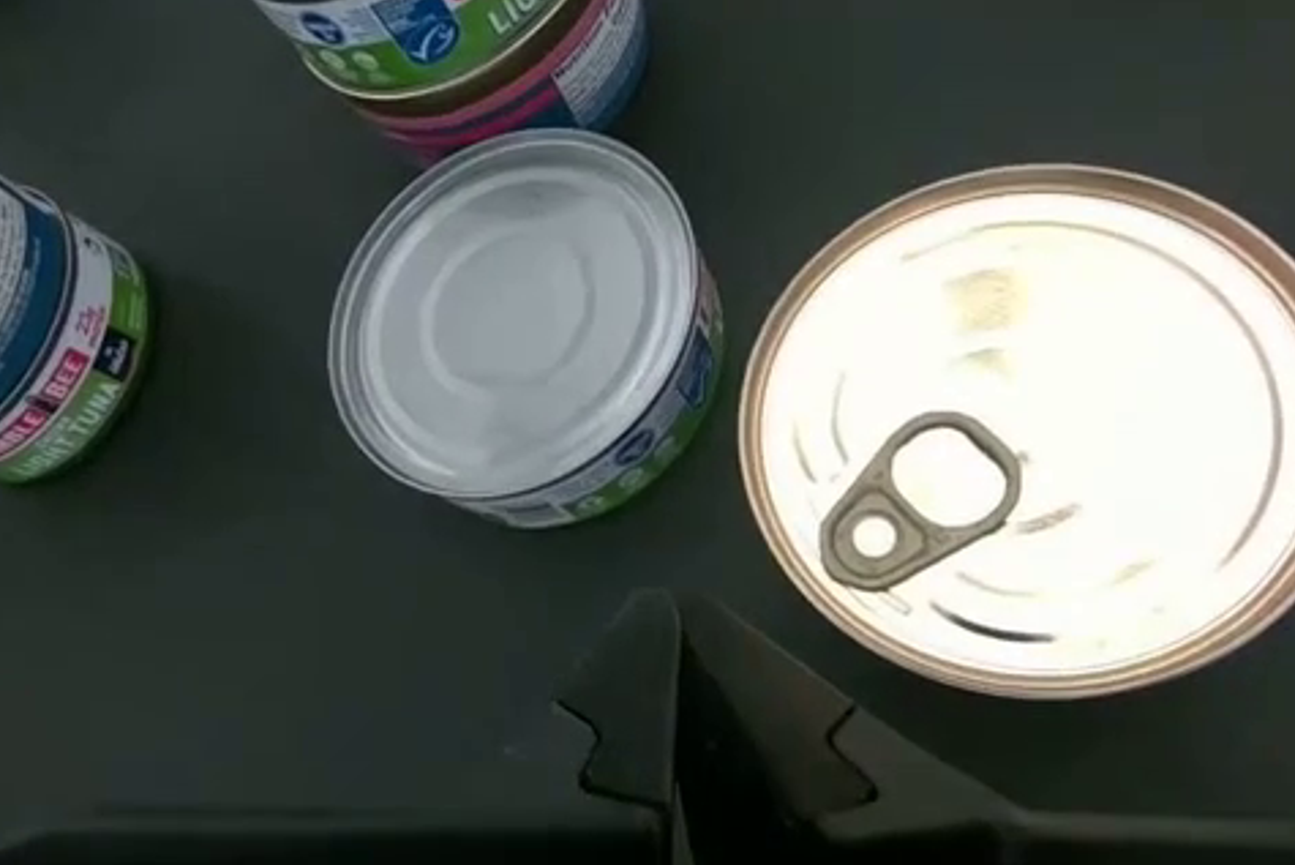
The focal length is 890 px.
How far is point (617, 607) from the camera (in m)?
0.195
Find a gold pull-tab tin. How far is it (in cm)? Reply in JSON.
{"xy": [1053, 424], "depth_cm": 13.4}
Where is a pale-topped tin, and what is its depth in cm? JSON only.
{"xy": [519, 323], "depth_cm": 18.4}
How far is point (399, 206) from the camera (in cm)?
20.2
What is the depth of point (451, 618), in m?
0.208
